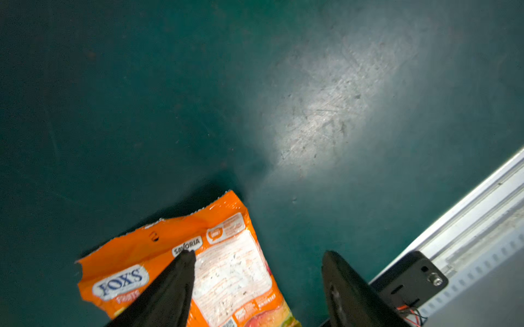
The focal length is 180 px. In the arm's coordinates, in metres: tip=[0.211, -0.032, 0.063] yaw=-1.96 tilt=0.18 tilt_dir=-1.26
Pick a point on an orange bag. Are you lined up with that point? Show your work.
Orange bag: pixel (237, 295)
Going straight down, the gripper lands at: (249, 201)
Offset right in the picture ~ -0.013 m
Offset up in the picture ~ -0.070 m
Picture right, in the arm's axes = (cos(yaw), sin(yaw)) = (cos(-1.96), sin(-1.96)) = (-0.379, -0.925)
Picture up, in the arm's axes = (-sin(yaw), cos(yaw)) = (0.925, -0.379)
Move = offset right * picture right + offset up * picture up = -0.013 * (-0.379, -0.925) + (-0.070) * (0.925, -0.379) = (-0.060, 0.039) m
New position = tip + move = (0.211, -0.032) + (-0.060, 0.039) = (0.151, 0.007) m
Distance to move = sqrt((-0.060)**2 + 0.039**2) = 0.072 m
Lined up (within 0.02 m)? 0.072 >= 0.02, so no
